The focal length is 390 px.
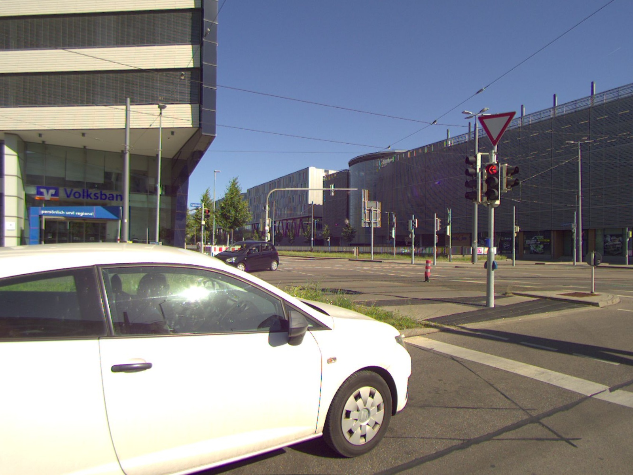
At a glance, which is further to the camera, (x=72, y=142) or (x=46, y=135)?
(x=72, y=142)

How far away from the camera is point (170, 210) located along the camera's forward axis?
32.8m

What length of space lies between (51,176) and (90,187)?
2720 millimetres

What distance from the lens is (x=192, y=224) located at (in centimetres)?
5383

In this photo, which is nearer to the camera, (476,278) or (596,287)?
(596,287)

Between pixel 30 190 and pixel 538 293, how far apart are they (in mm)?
32987

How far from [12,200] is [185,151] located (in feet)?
40.9

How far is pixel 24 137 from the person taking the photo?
27.6 metres

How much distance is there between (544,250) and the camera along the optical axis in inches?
2555

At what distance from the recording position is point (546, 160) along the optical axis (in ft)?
220

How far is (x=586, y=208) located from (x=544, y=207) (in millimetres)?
6162

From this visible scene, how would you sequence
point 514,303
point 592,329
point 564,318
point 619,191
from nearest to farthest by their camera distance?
point 592,329 → point 564,318 → point 514,303 → point 619,191

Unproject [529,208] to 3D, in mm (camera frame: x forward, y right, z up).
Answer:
(66365, 35339, 4574)

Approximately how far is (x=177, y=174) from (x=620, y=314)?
28880 mm

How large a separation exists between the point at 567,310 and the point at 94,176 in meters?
32.6

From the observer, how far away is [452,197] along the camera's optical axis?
8042cm

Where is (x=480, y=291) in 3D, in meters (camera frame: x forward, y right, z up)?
(11.43, 4.71, -1.50)

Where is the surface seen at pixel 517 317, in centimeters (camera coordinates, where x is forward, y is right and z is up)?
(768, 388, -149)

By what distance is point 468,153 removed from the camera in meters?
9.20

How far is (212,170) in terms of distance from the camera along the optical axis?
132 feet

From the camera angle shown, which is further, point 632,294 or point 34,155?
point 34,155

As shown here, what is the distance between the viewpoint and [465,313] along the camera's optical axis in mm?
7913

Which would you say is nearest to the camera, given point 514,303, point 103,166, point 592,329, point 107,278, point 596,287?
point 107,278
